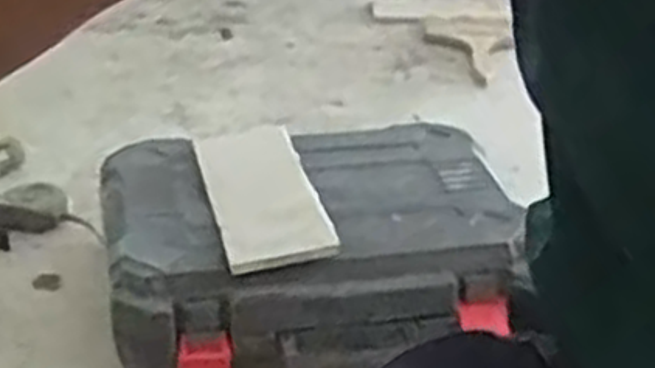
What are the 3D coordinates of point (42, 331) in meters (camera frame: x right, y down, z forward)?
(-0.284, 0.147, 1.107)

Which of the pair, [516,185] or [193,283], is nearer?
[193,283]

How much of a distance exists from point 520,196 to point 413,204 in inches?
13.31

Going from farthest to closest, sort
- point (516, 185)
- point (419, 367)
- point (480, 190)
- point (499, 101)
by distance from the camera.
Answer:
point (499, 101)
point (516, 185)
point (480, 190)
point (419, 367)

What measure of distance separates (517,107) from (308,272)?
0.711 metres

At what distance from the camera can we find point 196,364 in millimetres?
984

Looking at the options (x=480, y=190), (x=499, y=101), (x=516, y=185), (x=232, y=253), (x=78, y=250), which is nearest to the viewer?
(x=232, y=253)

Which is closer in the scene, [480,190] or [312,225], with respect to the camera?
[312,225]

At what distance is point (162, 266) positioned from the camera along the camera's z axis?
3.248 ft

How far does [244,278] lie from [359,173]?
21.2 cm

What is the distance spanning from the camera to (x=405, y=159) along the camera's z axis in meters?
1.188

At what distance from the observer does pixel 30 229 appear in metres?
1.242

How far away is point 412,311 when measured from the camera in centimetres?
99.4

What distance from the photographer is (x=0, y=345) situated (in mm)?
1082

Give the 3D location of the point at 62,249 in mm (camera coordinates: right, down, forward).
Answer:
(-291, 72, 1227)

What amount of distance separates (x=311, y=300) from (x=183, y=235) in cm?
14.2

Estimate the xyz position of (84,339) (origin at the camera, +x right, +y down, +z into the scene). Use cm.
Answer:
(-24.0, 15.3, 109.7)

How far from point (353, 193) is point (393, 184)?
4.7 centimetres

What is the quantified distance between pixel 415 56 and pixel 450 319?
78.4 centimetres

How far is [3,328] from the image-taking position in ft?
3.617

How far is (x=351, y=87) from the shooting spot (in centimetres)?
168.6

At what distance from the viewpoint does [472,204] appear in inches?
43.25
